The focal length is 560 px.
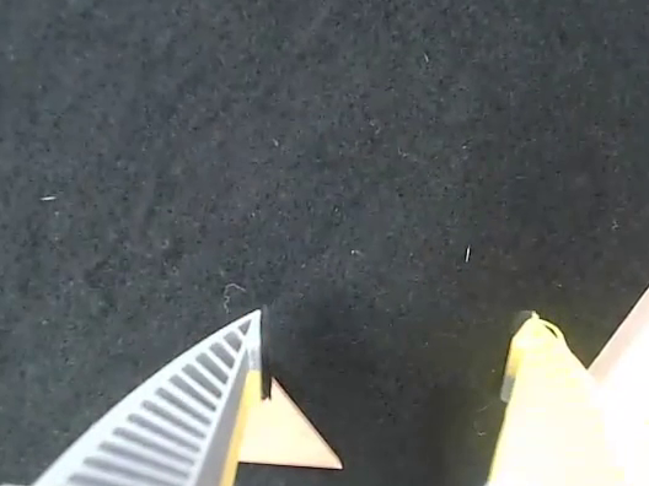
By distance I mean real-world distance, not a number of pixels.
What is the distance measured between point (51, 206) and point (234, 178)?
4.7cm

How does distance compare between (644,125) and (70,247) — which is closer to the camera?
(70,247)

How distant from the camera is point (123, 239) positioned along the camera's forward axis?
14.4 centimetres

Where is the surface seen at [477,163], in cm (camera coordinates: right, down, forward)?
(4.3, -2.2, 15.9)

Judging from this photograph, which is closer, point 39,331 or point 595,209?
point 39,331

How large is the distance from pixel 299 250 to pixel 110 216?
0.050 metres

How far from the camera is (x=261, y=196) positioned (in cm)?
14.9

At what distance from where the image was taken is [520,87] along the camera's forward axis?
160mm

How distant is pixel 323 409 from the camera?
153 mm

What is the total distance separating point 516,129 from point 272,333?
8.9 cm

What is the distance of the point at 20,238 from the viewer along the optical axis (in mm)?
139

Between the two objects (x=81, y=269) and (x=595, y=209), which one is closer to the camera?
(x=81, y=269)

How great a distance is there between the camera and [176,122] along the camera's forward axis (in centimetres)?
14.5

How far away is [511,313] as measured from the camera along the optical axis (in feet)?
0.529

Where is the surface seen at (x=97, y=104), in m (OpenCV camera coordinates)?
(-0.058, -0.036, 0.142)

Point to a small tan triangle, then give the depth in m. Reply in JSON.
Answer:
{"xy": [287, 433], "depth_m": 0.147}

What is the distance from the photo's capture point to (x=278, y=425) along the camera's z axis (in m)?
0.146

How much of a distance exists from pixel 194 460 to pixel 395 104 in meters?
0.107
